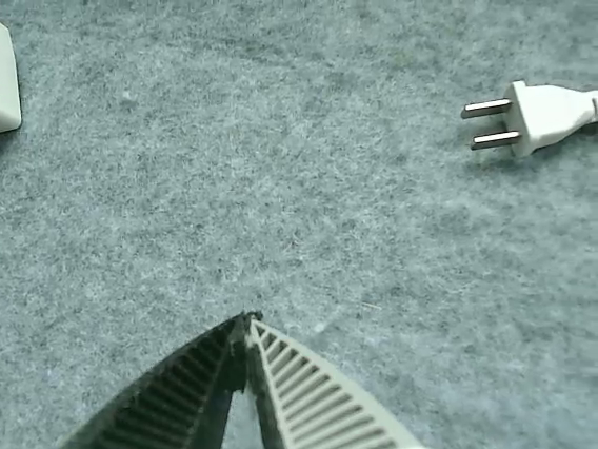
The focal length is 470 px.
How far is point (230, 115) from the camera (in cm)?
19.3
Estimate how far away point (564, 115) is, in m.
0.152
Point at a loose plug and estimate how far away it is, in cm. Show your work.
Location: (535, 109)
Endpoints: (518, 81), (545, 146)
Apparent size = √((545 − 518)² + (146 − 81)²) = 70 px
Actual size ≈ 2.3 cm
Depth = focal length × actual size / apparent size = 470 × 2.3 / 70 = 15.4 cm
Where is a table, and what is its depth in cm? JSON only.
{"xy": [241, 190], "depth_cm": 18.4}
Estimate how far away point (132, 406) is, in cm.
9.4
